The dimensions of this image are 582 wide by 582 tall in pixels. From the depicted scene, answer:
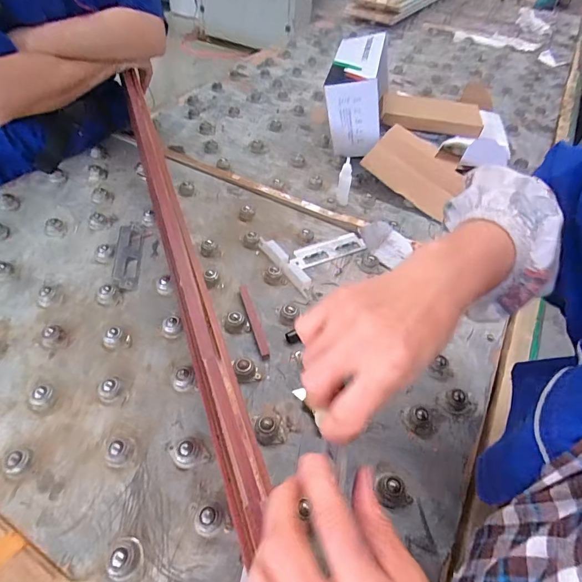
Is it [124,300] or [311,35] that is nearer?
[124,300]

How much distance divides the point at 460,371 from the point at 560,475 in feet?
0.946

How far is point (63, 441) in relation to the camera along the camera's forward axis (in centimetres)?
39.9

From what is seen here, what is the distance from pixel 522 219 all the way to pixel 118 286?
1.633 feet

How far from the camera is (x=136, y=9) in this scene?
659 millimetres

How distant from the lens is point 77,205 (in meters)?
0.668

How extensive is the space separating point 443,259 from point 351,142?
593 mm

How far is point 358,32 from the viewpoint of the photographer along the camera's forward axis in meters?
1.396

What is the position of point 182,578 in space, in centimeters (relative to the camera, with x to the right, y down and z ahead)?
(-9.7, 25.8, 33.0)

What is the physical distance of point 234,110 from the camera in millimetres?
901

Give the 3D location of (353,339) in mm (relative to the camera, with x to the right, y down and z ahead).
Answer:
(36, 28, 211)

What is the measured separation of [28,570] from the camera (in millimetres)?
330

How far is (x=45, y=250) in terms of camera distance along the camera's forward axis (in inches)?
23.10

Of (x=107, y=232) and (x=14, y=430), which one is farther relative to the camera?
(x=107, y=232)

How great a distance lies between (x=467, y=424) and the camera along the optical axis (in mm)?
430

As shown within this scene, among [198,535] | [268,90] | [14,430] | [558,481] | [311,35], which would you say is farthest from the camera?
[311,35]

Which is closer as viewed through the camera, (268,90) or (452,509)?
(452,509)

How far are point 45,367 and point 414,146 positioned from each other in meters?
0.712

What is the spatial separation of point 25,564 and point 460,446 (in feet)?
1.458

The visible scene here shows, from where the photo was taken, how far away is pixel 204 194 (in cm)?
69.2

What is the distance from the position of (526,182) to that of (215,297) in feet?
1.292

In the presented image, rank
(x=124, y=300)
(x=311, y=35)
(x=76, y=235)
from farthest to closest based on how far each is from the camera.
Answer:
(x=311, y=35) > (x=76, y=235) > (x=124, y=300)

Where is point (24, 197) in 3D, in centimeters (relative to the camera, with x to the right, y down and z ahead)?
(-48.3, -17.0, 66.8)
